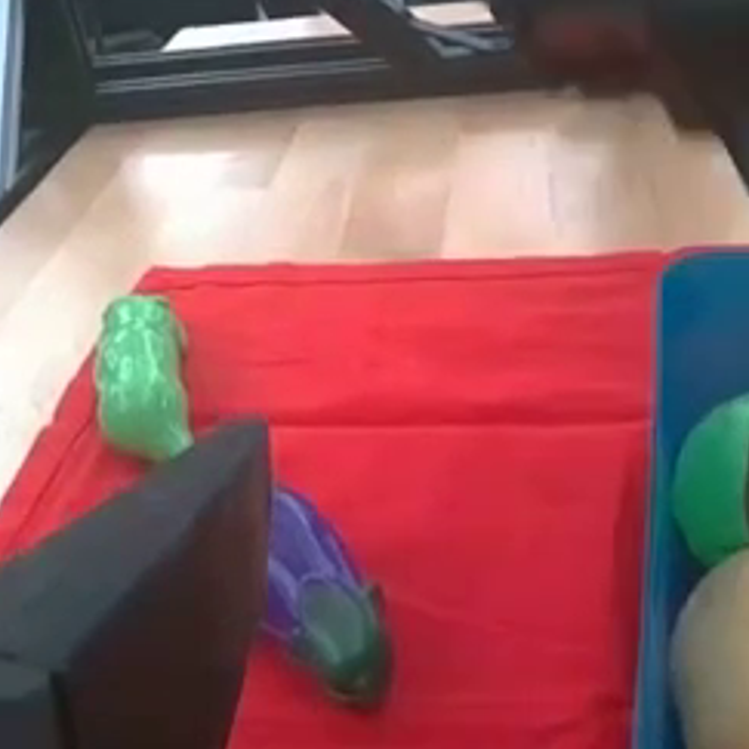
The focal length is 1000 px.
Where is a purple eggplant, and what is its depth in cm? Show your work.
Pixel: (325, 605)
Opposite edges: (279, 639), (355, 572)
Size in the image = sqrt((355 - 279)^2 + (639 - 572)^2) = 101 px
Physical size: about 2.5 cm
Distance from the camera = focal length * physical size / size in the image = 1000 * 2.5 / 101 = 24.8 cm
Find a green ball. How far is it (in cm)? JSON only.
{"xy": [707, 488], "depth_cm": 24.1}
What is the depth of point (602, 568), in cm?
27.2
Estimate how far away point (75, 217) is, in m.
0.507
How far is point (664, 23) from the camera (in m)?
0.178
